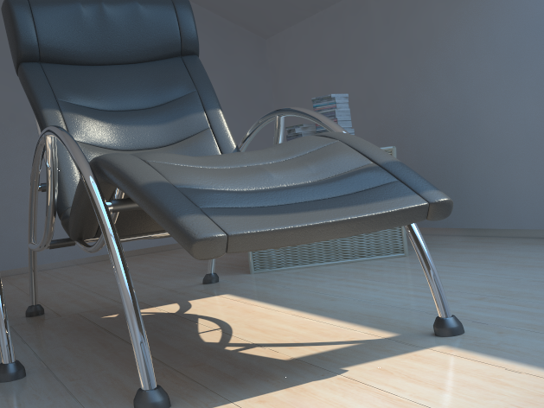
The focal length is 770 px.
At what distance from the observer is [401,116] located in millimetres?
4446

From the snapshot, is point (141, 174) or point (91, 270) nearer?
point (141, 174)

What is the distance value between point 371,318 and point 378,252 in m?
1.35

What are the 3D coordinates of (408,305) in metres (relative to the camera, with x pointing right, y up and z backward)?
(0.42, -0.31, -2.33)

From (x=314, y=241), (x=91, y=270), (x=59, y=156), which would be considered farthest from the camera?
(x=91, y=270)

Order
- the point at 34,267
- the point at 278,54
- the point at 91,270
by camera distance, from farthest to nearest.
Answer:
the point at 278,54 > the point at 91,270 > the point at 34,267

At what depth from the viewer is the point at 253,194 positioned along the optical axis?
1.69 m

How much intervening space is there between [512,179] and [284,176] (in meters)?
2.17

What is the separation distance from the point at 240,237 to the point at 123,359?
0.78 metres

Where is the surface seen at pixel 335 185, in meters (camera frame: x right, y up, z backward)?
(0.15, 0.04, -1.76)

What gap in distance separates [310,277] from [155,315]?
0.76 metres

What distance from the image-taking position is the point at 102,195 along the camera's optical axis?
1.81 m

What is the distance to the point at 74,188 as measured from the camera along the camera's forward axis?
2.54 m

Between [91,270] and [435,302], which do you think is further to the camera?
[91,270]

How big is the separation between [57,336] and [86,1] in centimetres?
132

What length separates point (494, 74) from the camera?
12.1 feet

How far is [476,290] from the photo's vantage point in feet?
8.03

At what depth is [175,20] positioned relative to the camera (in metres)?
3.14

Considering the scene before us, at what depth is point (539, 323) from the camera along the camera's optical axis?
188cm

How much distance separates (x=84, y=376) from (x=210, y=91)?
1385 mm

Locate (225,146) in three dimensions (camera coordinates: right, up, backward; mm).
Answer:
(-172, 213, -2839)

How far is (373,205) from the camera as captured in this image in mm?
1665

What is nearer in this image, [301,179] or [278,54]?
[301,179]
